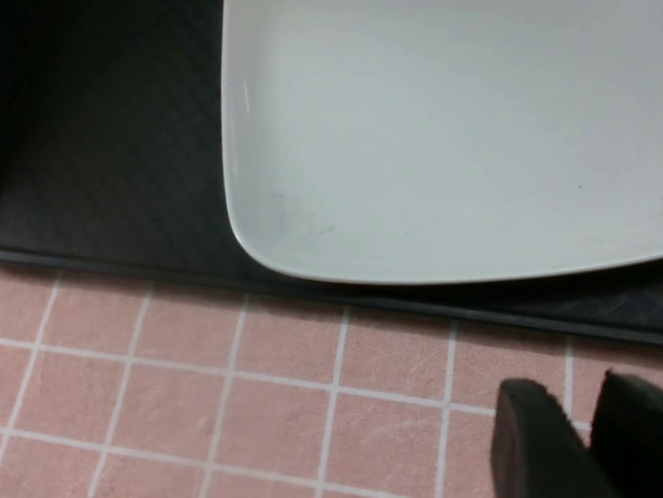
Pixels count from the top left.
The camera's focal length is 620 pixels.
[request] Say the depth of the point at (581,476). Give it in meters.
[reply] 0.08
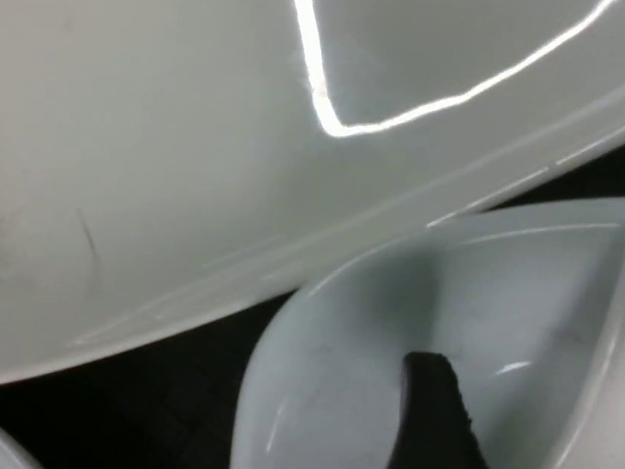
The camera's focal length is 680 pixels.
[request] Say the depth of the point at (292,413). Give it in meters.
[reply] 0.14
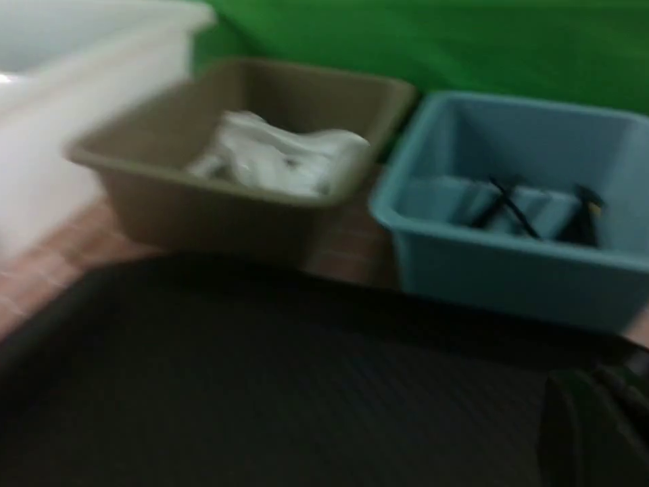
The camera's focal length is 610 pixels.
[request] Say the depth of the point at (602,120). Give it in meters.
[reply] 0.61
